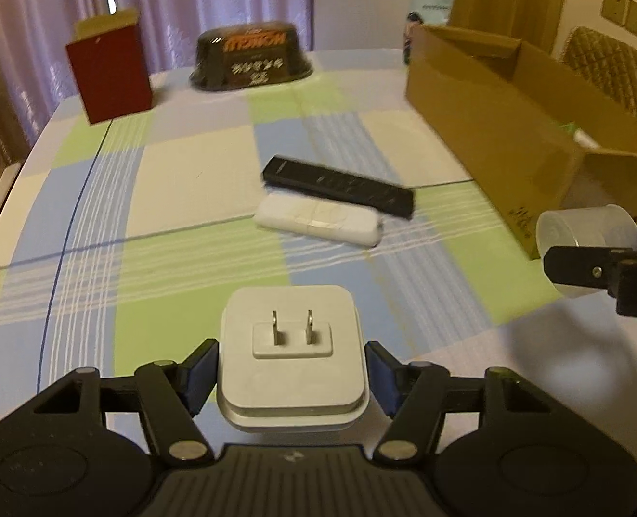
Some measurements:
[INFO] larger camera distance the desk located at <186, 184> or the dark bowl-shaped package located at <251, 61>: dark bowl-shaped package
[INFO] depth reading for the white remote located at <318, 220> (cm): 31.0
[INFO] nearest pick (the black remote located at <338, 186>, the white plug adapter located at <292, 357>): white plug adapter
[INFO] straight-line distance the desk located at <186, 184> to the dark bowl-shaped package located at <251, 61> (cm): 26.8
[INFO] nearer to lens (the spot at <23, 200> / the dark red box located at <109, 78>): spot at <23, 200>
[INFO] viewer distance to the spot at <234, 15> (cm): 119.6
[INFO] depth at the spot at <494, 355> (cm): 24.4
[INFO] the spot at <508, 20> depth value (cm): 67.9
